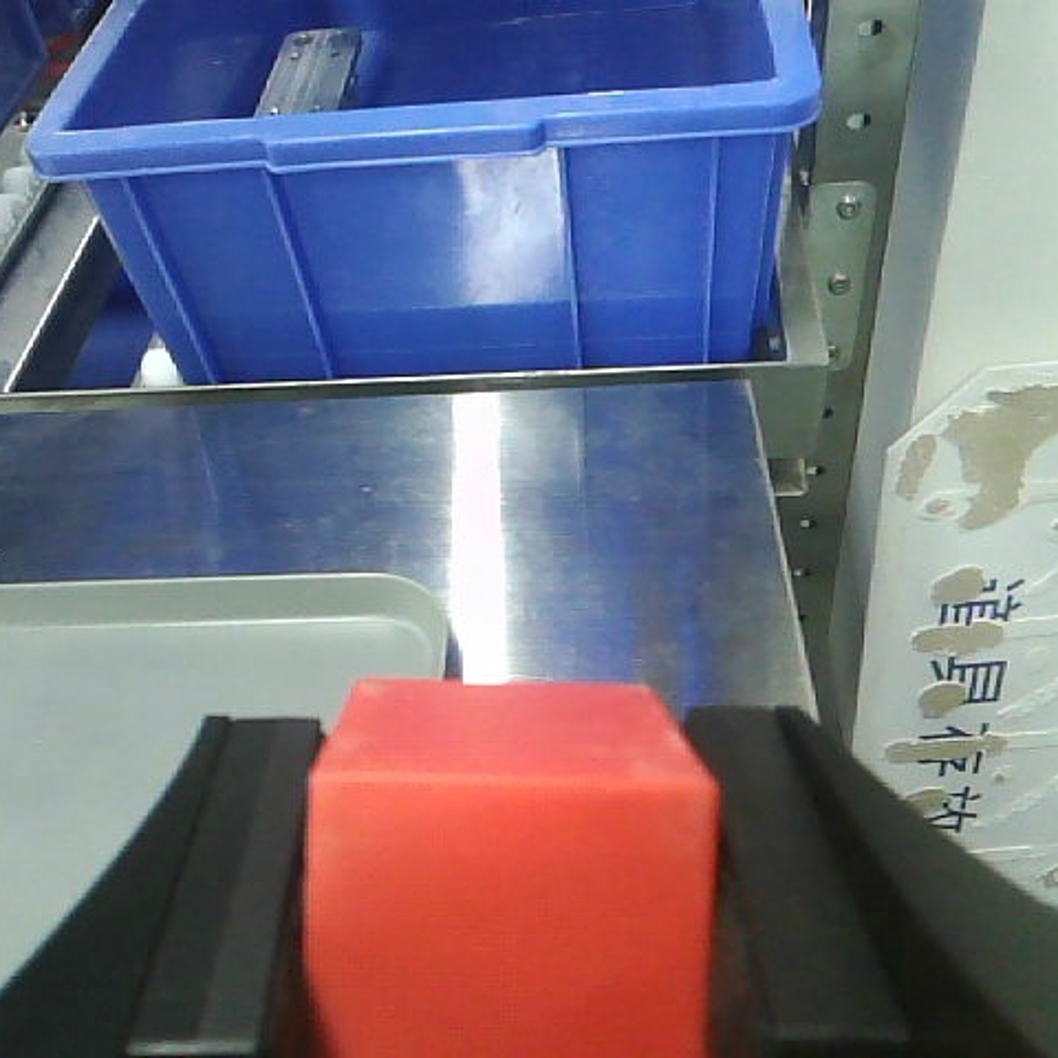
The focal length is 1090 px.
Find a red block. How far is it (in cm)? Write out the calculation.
Pixel: (501, 882)
Edge pixels: (305, 868), (717, 868)
Size in the image = 717 − 305 = 412 px
Physical size ≈ 3.4 cm
Depth = focal length × physical size / size in the image = 1090 × 3.4 / 412 = 9.0 cm
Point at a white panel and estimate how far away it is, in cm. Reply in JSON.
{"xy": [1052, 616], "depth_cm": 93.3}
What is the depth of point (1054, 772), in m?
1.06
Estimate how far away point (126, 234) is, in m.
0.52
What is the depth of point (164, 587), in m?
0.43
